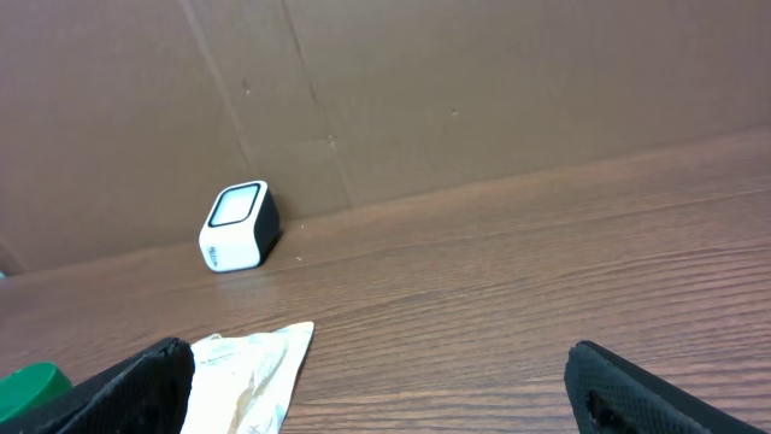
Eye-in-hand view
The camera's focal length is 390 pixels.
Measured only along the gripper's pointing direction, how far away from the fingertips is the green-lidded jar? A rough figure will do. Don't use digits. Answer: Fourteen centimetres.
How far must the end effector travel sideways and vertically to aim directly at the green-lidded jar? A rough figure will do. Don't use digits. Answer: Left twenty-six centimetres, then down seventeen centimetres.
